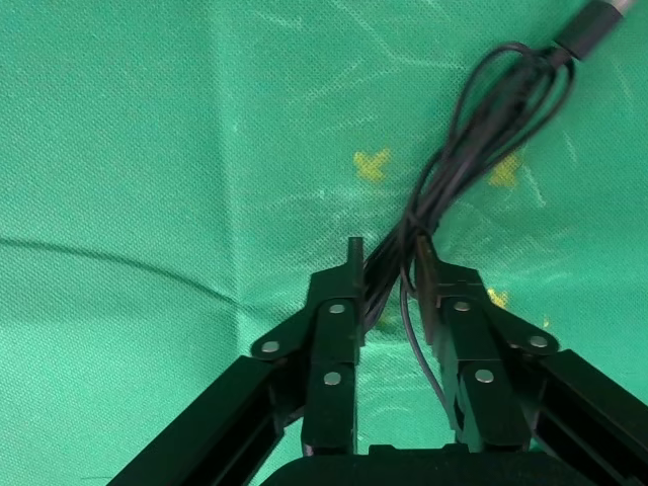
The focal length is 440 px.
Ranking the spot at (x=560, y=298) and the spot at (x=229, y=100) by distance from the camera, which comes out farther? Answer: spot at (x=560, y=298)
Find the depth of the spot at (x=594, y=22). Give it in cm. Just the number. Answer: 16.1
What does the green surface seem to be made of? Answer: Woven fabric
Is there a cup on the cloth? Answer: No, there is no cup on the cloth.
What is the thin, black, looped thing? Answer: It is a bundled cable.
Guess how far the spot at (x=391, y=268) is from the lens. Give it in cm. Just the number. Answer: 17.0
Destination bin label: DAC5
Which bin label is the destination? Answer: The destination bin label is DAC5.
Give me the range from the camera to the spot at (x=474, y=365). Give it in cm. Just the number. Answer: 8.9
